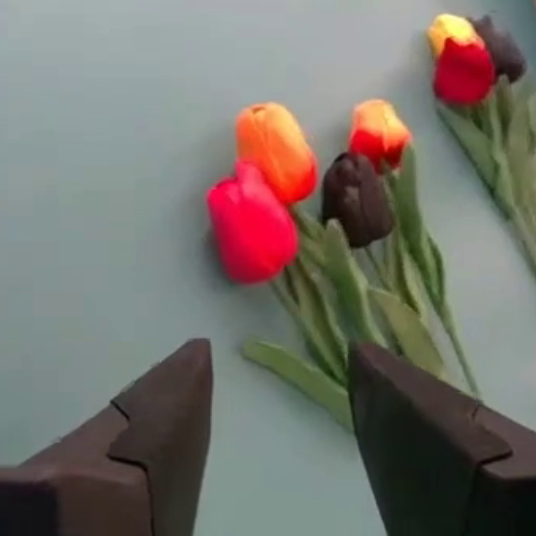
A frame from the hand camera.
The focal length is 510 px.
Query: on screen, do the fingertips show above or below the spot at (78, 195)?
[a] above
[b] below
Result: b
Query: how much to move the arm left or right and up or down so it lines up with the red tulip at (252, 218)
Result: left 0.005 metres; up 0.008 metres
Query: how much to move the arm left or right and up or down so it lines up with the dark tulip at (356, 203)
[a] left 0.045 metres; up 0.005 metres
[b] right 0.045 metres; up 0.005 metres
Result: b
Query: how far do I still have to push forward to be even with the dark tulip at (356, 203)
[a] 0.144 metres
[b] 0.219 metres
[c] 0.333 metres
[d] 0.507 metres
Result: a
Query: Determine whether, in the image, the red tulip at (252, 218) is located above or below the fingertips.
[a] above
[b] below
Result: a
